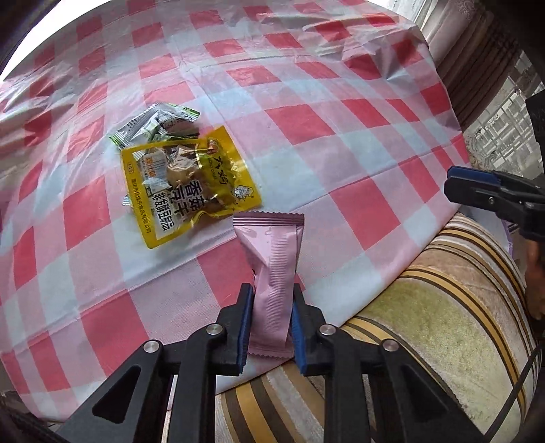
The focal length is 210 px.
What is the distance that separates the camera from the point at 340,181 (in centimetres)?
17.1

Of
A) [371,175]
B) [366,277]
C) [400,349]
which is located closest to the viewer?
[400,349]

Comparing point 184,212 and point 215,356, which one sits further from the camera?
point 184,212

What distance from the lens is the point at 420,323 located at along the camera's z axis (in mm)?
99

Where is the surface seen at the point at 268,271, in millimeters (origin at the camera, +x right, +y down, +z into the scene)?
(0, 18, 102)

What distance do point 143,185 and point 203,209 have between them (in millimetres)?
46

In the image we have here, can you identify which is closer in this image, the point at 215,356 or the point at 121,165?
the point at 215,356

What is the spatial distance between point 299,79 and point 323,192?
0.18 m

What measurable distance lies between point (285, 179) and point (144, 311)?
0.471ft

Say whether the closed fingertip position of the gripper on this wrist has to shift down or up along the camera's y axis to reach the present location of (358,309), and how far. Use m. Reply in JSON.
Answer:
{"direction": "down", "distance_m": 0.019}

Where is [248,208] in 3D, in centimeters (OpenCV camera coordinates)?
(-1.5, -1.9, 14.9)

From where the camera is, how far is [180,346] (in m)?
0.07

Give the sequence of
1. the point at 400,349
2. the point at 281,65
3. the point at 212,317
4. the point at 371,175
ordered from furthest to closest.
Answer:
1. the point at 281,65
2. the point at 371,175
3. the point at 212,317
4. the point at 400,349

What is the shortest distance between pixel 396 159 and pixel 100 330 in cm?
32.6

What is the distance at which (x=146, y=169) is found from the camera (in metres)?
0.12

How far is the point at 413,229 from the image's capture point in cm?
16.8

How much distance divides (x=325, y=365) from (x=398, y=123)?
31.1cm

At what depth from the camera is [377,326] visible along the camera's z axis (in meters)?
0.11

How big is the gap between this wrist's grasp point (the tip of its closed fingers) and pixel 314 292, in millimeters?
32

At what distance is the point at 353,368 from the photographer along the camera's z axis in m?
0.06

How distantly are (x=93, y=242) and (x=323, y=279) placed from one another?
0.18 m

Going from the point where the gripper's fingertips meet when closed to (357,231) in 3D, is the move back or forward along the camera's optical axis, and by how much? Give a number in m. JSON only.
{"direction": "forward", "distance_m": 0.027}

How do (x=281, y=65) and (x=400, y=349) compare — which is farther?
(x=281, y=65)

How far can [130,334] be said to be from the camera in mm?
110

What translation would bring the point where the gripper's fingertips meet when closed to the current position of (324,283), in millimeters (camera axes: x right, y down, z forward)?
(39, -1, 10)

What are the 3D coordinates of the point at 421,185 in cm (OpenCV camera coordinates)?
(17.6, -5.8, 19.2)

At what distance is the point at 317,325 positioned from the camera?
8.2 cm
